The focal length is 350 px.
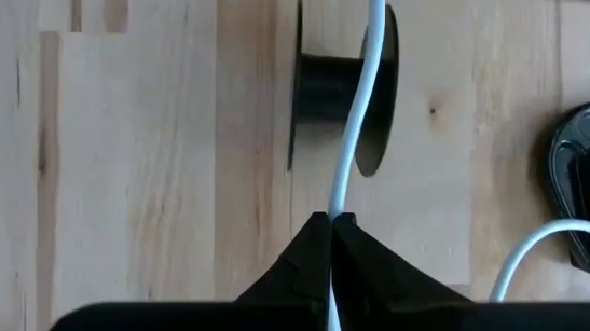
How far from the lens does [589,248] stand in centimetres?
16.5

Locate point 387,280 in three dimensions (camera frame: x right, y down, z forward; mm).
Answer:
(17, 21, 64)

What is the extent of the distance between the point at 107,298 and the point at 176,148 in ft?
0.267

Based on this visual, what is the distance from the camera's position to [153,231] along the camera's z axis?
0.172m

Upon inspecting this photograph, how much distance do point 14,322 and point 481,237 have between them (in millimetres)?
237

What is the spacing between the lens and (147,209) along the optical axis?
0.563 ft

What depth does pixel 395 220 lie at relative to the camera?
0.177 metres

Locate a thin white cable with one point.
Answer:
[360,92]

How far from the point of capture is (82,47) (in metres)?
0.171

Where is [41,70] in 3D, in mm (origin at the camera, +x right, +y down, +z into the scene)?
(-124, -46, 170)

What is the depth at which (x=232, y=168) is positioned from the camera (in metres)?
0.173

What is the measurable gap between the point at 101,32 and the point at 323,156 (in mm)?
125

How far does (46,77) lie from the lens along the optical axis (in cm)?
17.0

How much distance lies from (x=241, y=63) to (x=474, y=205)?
0.456 feet

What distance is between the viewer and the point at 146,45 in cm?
17.2
